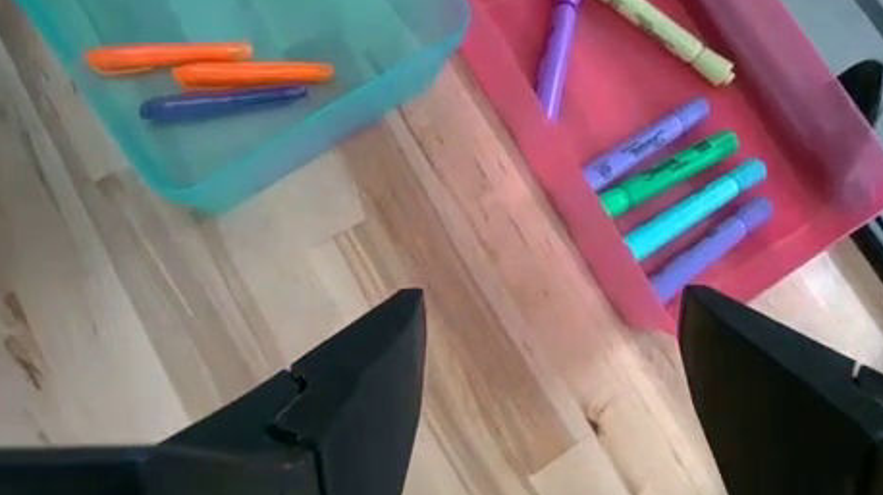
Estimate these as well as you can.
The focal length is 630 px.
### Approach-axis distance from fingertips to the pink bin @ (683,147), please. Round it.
Roughly 30 cm

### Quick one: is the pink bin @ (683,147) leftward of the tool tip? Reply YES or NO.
NO

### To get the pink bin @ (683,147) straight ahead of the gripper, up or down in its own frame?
Down

